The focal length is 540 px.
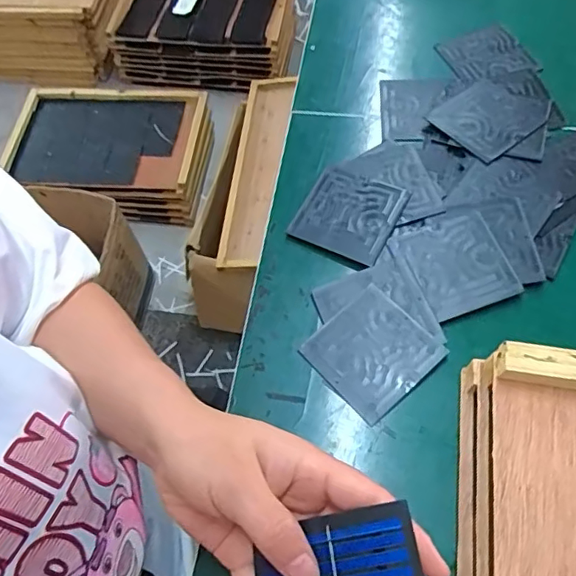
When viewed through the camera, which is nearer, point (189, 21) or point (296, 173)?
point (296, 173)

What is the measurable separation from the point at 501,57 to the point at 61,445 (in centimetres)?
52.9

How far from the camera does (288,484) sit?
26.3 cm

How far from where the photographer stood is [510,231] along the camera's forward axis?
431mm

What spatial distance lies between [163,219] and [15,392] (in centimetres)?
110.1

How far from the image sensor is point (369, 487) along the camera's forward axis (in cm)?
25.8

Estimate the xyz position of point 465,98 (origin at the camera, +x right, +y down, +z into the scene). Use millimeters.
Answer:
(168, -179, 509)

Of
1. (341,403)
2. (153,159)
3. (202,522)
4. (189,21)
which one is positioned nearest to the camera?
(202,522)

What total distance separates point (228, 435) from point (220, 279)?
77.0 cm

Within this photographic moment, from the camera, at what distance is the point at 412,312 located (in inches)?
15.94

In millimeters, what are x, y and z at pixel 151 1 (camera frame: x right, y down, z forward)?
(-379, -798, 1520)

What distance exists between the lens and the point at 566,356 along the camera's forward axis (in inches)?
12.53

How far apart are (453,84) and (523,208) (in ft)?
0.53

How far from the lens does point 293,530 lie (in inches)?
9.68

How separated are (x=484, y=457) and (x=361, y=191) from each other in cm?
23.5

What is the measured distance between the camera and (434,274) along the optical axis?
0.42m

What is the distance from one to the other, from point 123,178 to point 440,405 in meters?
1.10

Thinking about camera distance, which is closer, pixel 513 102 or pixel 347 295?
pixel 347 295

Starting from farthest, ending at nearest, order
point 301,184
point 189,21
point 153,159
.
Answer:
point 189,21 > point 153,159 > point 301,184

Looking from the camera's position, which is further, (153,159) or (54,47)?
(54,47)

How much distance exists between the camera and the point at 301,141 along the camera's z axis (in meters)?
0.51

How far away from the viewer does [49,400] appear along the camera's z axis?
292mm

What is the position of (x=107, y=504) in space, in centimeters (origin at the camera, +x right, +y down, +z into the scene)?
(-10.7, 12.9, 31.7)
